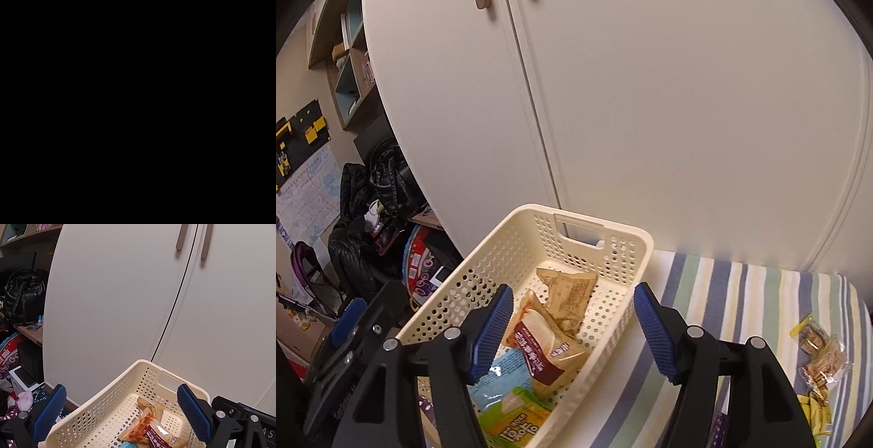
Depth-wise, the cream perforated basket seen at <104, 415> or the black bag seen at <24, 296>: which comes first? Answer in a sentence.

Between the cream perforated basket seen at <104, 415> and the black bag seen at <24, 296>, the one closer to the camera is the cream perforated basket.

Looking at this photo, what's the depth of the spot at <117, 253>? Answer in a sentence.

From the lens, the spot at <117, 253> is about 31.4 centimeters away.

Which has the larger depth value, the spot at <204, 278> or the spot at <92, 444>? Answer in a sentence.

Comparing how far the spot at <204, 278> and the spot at <92, 444> are from the camera, the farther is the spot at <204, 278>.

Determine the additional camera distance of the spot at <35, 380> over the spot at <111, 293>. Answer in a sentence.

The spot at <35, 380> is more remote from the camera than the spot at <111, 293> by 21.5 centimeters.

